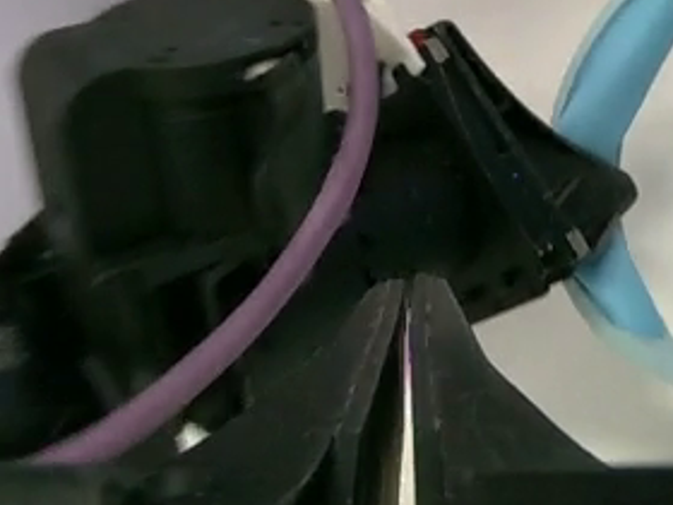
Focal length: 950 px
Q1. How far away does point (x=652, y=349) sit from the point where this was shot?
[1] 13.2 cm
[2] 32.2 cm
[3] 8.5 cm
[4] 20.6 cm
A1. [2] 32.2 cm

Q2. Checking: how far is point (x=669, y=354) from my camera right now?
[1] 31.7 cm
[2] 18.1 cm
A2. [1] 31.7 cm

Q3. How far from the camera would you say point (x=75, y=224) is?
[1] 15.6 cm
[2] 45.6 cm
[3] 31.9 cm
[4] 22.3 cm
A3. [4] 22.3 cm

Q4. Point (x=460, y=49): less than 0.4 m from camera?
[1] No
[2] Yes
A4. [2] Yes

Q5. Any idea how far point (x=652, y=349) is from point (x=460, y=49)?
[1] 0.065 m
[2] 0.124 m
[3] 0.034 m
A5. [2] 0.124 m

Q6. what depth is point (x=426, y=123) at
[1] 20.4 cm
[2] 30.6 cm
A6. [2] 30.6 cm

